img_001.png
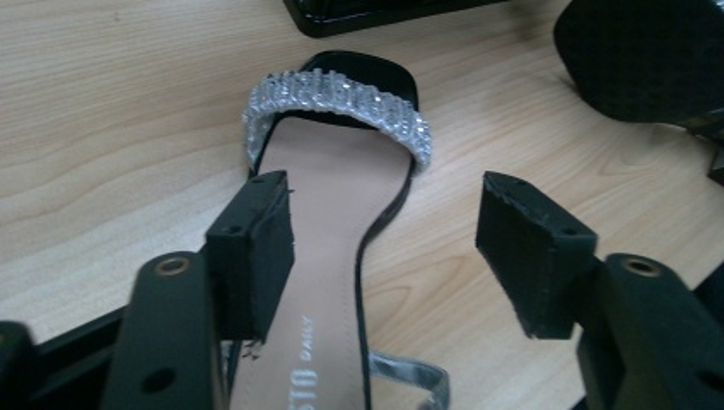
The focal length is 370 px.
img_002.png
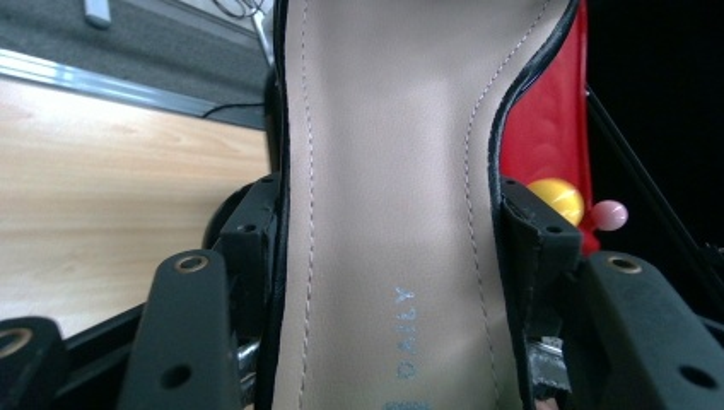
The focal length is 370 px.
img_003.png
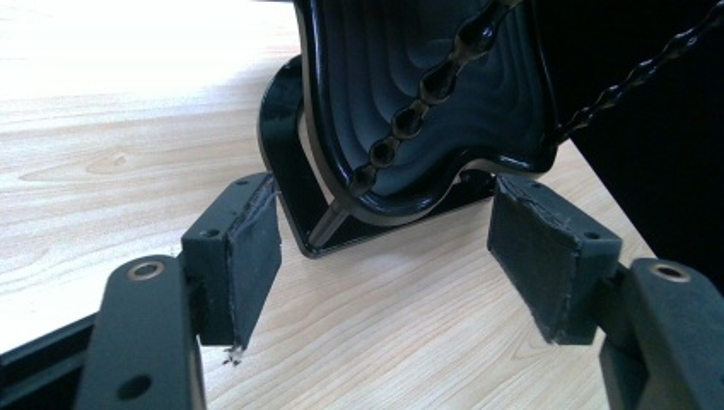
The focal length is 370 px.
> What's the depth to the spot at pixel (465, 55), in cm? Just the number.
15.4
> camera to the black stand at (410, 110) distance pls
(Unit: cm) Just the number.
18.5
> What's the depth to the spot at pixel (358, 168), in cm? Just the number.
23.9
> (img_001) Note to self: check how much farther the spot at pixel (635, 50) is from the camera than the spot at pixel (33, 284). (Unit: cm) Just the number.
8.7
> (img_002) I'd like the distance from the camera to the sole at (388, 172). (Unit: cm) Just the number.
9.1
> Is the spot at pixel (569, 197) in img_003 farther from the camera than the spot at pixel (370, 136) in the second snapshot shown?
Yes.
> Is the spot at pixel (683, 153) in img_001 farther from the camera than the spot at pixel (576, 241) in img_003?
Yes.
